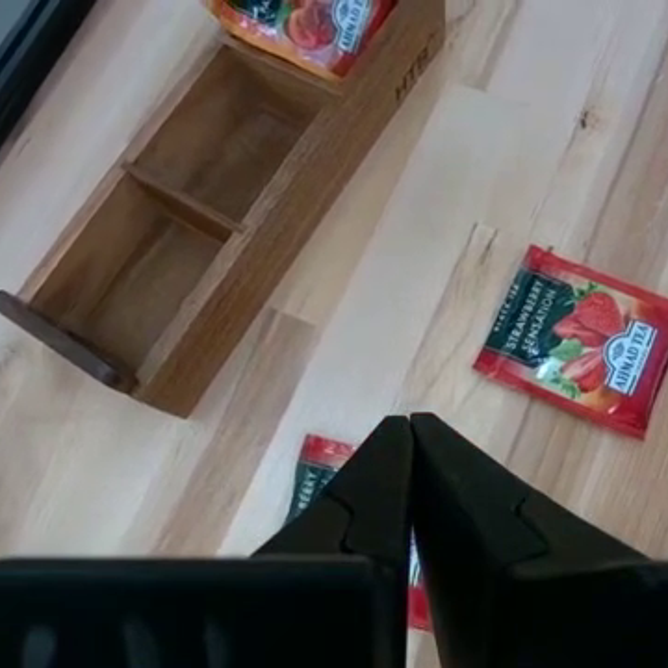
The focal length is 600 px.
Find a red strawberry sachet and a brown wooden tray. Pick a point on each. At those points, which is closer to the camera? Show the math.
Red strawberry sachet: pixel (587, 333), depth ~ 26.4 cm
Brown wooden tray: pixel (141, 297), depth ~ 29.9 cm
Depths: 26.4 < 29.9
Closer: red strawberry sachet
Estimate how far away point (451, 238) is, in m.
0.290
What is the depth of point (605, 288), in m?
0.269
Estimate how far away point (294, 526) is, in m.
0.067
